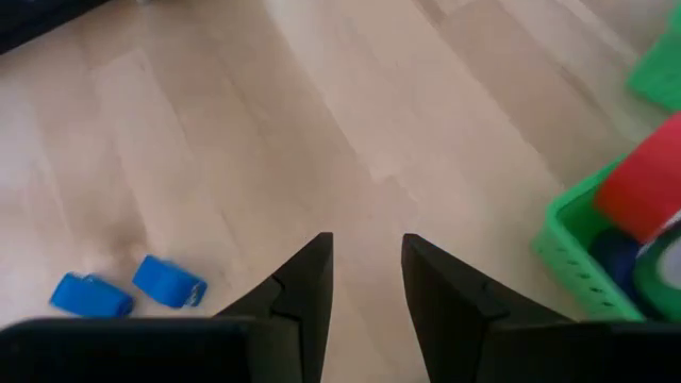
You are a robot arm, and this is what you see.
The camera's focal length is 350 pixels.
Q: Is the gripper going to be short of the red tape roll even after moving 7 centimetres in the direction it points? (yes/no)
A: No.
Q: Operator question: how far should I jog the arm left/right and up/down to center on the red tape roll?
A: Right 10.7 centimetres and up 0.9 centimetres.
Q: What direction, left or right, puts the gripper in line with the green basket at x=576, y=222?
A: Right.
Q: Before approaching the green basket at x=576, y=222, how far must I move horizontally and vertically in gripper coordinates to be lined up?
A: Right 11.1 centimetres and down 2.1 centimetres.
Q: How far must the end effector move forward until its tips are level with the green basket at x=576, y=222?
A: 6.3 centimetres.
